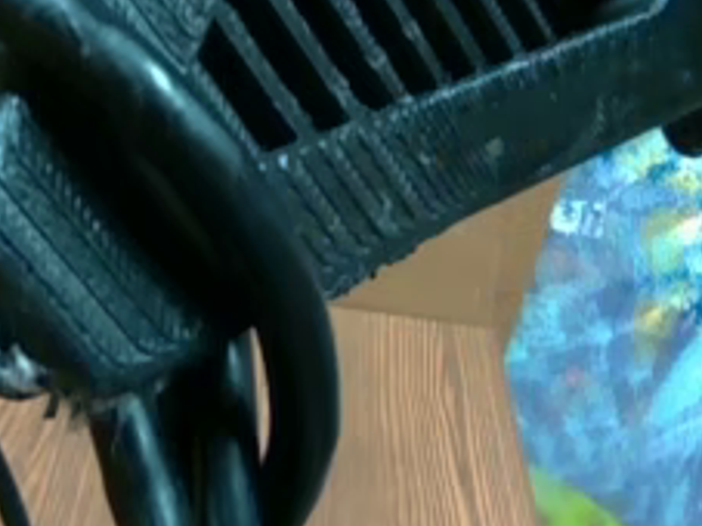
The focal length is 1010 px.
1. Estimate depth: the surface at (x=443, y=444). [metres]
0.788 m
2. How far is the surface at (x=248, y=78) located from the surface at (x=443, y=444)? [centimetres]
74.3 cm
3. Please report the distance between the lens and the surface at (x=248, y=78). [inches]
2.5 in
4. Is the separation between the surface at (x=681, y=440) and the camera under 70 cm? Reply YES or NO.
NO
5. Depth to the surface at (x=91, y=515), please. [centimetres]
65.6 cm
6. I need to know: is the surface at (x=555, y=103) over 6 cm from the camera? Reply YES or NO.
YES
